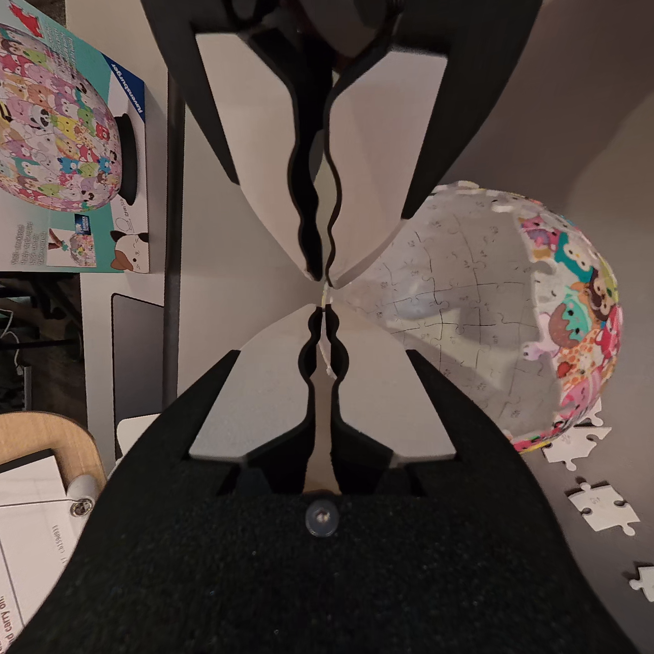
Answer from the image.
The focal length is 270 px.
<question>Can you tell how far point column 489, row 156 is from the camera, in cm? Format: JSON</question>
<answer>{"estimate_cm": 18.1}</answer>
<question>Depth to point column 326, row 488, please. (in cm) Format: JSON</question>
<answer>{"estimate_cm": 27.2}</answer>
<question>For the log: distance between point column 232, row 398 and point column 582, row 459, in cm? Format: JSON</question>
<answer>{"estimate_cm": 24.0}</answer>
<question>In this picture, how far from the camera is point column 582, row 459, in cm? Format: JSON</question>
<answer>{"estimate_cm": 18.8}</answer>
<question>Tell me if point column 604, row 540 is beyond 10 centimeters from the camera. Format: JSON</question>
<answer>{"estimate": true}</answer>
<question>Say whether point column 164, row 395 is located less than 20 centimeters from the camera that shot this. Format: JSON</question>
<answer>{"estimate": false}</answer>
